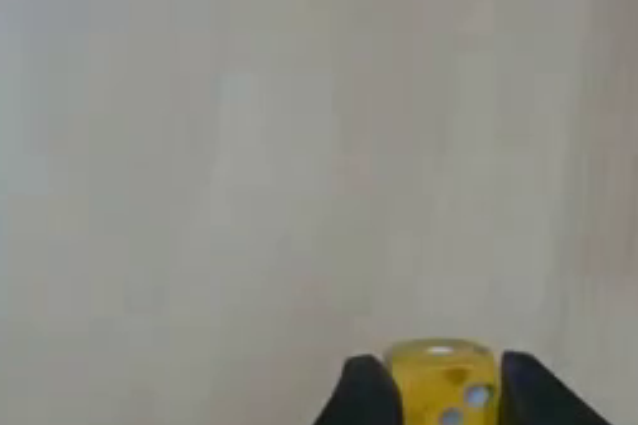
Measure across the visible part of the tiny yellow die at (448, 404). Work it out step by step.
Actual size ≈ 1.1 cm
Edge pixels: (403, 404), (497, 404)
Apparent size = 497 − 403 = 94 px
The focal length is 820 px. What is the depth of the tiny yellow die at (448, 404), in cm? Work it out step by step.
Depth = focal length × actual size ÷ apparent size = 820 × 1.1 ÷ 94 = 9.6 cm
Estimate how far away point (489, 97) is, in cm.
23.7
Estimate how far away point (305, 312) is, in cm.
21.8
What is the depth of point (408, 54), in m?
0.235
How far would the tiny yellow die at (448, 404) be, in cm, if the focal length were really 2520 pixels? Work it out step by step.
Depth = focal length × actual size ÷ apparent size = 2520 × 1.1 ÷ 94 = 29.5 cm
